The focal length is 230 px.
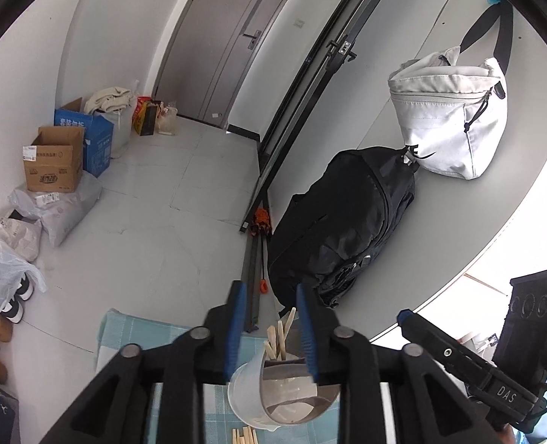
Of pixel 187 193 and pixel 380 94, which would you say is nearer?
pixel 380 94

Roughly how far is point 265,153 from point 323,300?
1733 millimetres

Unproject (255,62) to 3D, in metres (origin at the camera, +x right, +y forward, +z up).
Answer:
(-0.164, 1.815, 1.504)

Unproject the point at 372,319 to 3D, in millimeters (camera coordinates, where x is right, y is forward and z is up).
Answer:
(229, 468, -223)

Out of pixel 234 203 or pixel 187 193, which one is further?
pixel 234 203

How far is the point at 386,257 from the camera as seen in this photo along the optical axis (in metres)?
0.49

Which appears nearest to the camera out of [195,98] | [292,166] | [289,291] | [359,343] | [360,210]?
[359,343]

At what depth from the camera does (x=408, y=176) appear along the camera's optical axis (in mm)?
427

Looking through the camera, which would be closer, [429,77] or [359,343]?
[359,343]

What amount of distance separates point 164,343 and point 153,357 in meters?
0.27

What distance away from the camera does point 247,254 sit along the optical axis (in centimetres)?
107.0

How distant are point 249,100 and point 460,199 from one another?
7.118 ft

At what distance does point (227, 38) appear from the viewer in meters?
1.62

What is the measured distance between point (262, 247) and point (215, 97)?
1706mm

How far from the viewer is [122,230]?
84.9 centimetres

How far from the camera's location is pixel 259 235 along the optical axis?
3.840ft

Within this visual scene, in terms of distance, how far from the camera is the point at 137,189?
1.06 metres

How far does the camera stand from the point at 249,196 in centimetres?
146.6

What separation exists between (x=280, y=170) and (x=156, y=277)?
92.7 centimetres

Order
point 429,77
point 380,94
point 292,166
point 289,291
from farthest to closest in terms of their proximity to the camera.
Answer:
point 292,166
point 380,94
point 289,291
point 429,77

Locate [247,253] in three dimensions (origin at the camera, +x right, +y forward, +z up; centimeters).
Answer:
(-12.3, 108.1, -14.6)

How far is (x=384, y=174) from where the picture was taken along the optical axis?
0.43 m

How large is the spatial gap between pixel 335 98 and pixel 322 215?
72.1cm
